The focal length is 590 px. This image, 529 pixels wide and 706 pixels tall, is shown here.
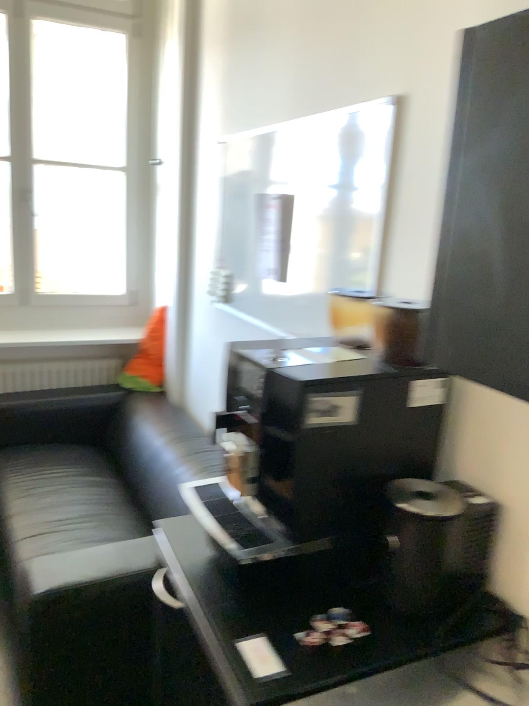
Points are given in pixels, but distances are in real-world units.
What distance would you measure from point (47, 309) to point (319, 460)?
2.68 metres

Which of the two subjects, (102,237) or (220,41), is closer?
(220,41)

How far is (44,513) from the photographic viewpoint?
2.29 metres

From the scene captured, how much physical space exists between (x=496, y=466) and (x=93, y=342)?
2.55m

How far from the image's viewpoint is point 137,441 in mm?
2617

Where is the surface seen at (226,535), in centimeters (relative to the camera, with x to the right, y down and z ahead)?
(-7, 37, 115)

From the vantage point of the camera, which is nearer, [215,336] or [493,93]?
[493,93]

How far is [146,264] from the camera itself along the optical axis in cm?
355

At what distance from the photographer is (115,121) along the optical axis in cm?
334

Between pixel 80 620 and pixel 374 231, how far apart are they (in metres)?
1.28

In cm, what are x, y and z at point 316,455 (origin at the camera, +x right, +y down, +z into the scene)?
(10, 21, 111)

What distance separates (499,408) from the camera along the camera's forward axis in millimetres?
1131

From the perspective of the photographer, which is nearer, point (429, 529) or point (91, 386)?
point (429, 529)

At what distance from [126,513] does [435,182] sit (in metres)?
1.80

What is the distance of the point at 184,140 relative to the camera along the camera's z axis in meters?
2.78

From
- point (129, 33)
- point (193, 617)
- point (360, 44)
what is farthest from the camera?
point (129, 33)

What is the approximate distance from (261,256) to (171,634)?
119 centimetres

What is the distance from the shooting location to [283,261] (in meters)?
1.90

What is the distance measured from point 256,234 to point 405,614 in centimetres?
134

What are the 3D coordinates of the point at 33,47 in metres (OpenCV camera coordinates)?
(-1.21, -1.57, 3.11)

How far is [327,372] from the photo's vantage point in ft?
3.50

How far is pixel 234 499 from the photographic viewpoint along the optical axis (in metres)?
1.18

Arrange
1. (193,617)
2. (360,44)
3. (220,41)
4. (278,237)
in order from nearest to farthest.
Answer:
(193,617) < (360,44) < (278,237) < (220,41)
